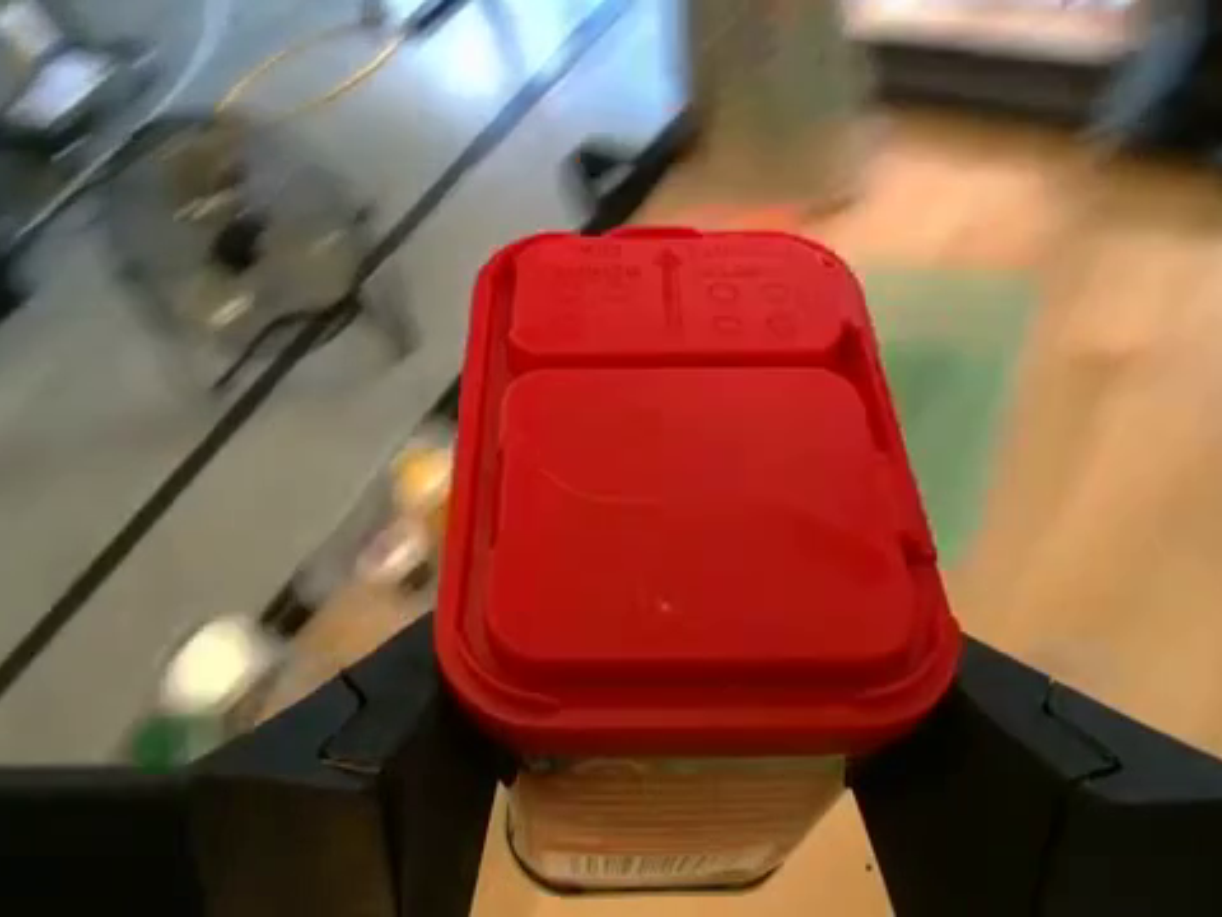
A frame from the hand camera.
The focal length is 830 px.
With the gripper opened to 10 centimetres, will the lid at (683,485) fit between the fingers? Yes
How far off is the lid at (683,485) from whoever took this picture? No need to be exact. 8 centimetres
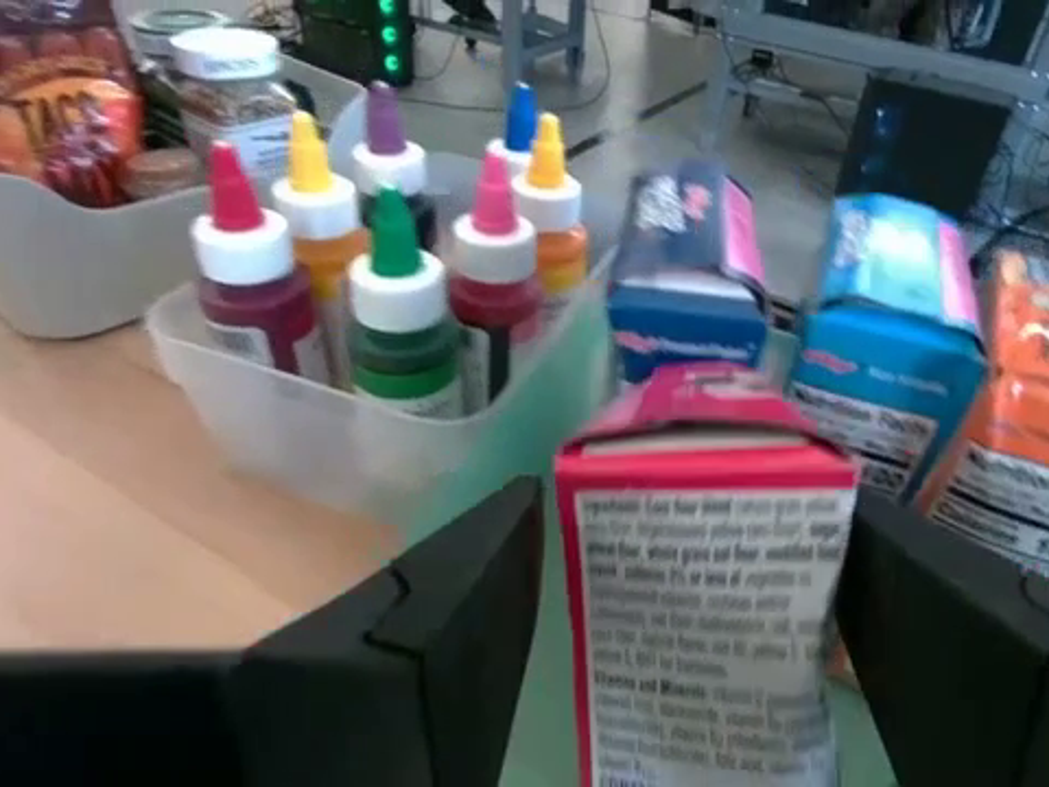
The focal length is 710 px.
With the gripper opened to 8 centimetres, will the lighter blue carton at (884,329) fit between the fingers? Yes
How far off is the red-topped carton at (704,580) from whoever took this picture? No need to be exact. 9 centimetres
